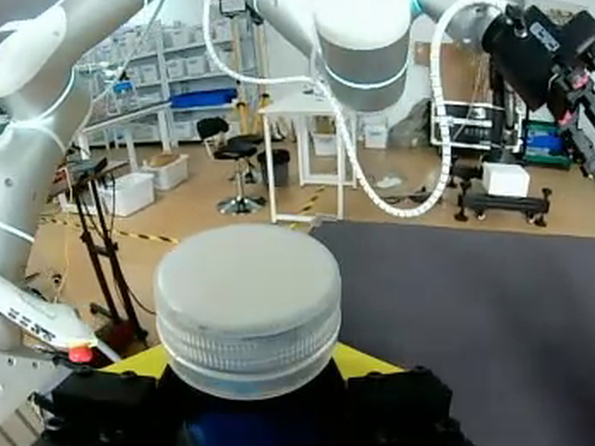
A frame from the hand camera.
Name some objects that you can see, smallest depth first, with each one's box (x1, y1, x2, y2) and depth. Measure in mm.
- white box: [482, 161, 530, 197], 2013 mm
- white table: [259, 93, 355, 223], 2178 mm
- black office chair: [197, 117, 266, 214], 2483 mm
- white box: [99, 172, 154, 216], 2686 mm
- black trash can: [257, 149, 290, 187], 2812 mm
- white box: [141, 154, 189, 192], 3074 mm
- white box: [312, 132, 338, 156], 3412 mm
- white box: [364, 124, 388, 149], 3889 mm
- metal storage shelf: [75, 17, 262, 142], 4052 mm
- white storage bin: [165, 27, 190, 50], 4198 mm
- white box: [185, 57, 207, 75], 4264 mm

